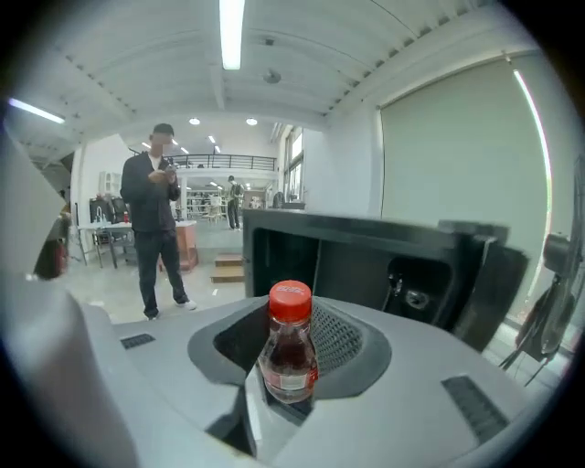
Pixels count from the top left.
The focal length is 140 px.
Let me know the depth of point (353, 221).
about 0.158 metres
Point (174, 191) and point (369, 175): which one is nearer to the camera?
point (174, 191)
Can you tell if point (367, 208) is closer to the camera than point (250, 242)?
no
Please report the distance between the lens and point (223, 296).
about 1.447 metres
